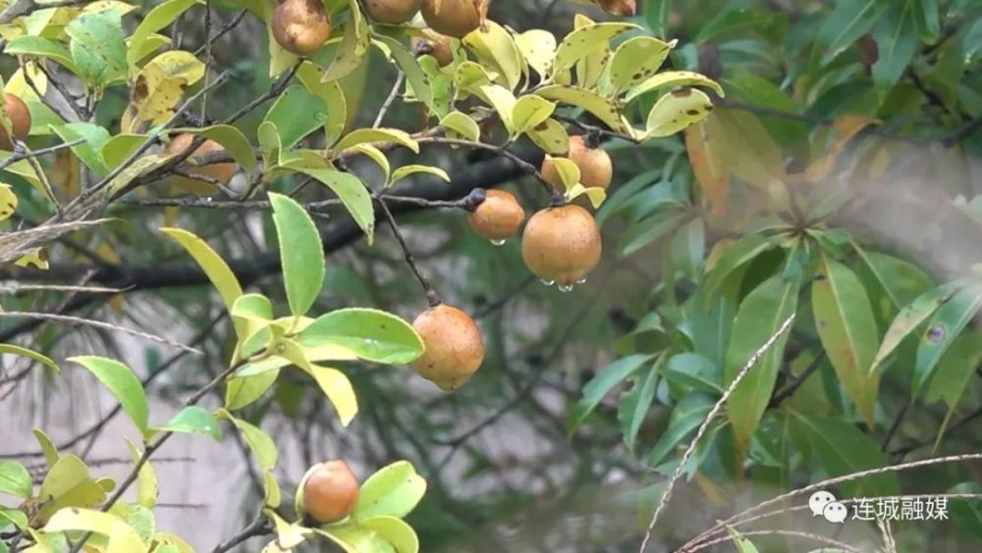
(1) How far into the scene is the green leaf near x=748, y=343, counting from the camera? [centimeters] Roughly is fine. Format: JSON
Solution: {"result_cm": 120}
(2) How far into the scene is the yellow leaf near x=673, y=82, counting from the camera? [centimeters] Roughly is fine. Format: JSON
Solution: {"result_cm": 95}
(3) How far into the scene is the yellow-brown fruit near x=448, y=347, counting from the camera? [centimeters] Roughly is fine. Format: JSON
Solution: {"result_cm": 88}
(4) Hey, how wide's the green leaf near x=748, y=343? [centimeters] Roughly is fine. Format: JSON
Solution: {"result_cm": 3}
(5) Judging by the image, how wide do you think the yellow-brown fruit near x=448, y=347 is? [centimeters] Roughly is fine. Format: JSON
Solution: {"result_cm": 3}
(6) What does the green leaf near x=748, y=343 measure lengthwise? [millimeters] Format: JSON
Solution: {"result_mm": 99}
